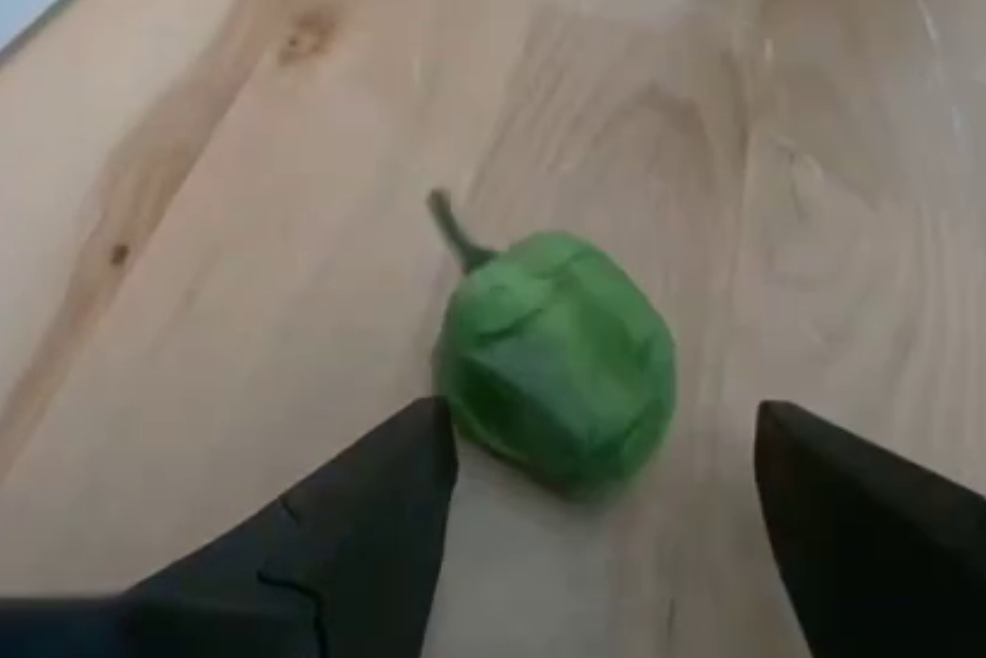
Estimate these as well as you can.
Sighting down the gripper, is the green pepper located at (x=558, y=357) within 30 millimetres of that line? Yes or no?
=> Yes.
